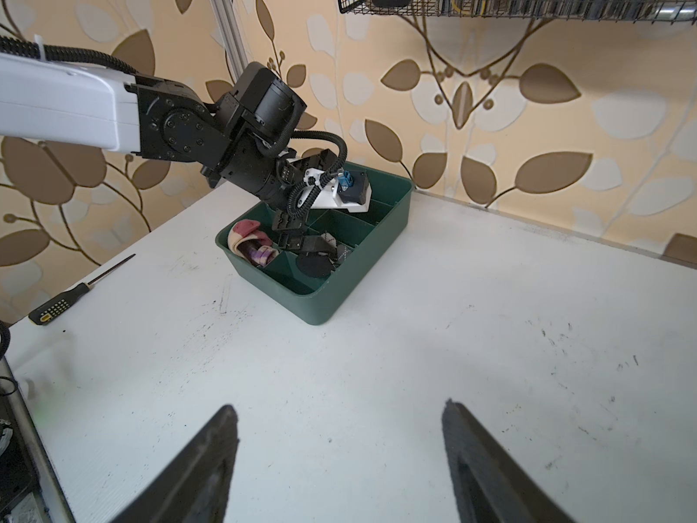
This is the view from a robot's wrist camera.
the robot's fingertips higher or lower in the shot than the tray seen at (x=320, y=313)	lower
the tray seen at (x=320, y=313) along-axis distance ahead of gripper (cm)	29
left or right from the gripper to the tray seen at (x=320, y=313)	left
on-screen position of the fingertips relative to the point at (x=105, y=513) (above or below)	above
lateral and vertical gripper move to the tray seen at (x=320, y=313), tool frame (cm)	left 3 and down 18
